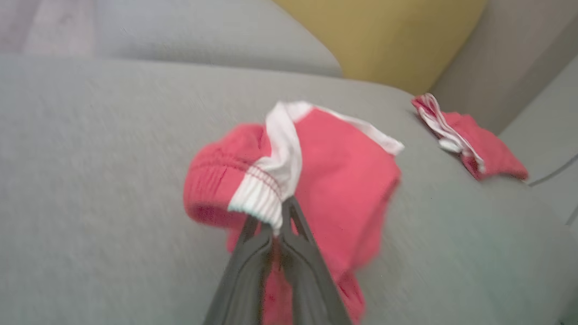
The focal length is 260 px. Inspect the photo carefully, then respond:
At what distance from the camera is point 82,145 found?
19.6cm

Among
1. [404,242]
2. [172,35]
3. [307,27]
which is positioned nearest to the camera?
[404,242]

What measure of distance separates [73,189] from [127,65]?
193mm

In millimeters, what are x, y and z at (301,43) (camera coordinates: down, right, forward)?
(-296, 31, 686)

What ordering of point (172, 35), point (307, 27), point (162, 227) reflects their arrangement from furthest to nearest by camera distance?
point (307, 27)
point (172, 35)
point (162, 227)

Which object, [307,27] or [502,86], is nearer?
[502,86]

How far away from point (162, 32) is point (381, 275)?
0.531 m

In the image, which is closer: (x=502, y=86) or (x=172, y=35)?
(x=172, y=35)

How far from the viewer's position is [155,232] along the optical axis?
0.169 meters

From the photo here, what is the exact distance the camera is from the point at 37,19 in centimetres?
98.9

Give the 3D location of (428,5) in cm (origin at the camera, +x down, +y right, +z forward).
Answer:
(-38.1, 33.7, 67.3)

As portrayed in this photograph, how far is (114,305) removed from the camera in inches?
5.25

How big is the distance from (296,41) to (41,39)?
0.953 meters

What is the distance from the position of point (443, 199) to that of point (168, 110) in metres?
0.331

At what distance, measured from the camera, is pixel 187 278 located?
157 mm

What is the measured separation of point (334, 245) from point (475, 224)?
27.8 cm

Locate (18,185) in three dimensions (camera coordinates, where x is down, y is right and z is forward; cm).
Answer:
(1.5, -17.6, 15.6)

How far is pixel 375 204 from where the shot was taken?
0.518ft

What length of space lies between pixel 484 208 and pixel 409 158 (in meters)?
0.121

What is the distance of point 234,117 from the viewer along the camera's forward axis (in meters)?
0.286

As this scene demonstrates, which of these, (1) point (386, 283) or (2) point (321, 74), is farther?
(2) point (321, 74)

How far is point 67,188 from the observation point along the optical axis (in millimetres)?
167

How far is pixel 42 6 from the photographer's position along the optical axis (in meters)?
1.079
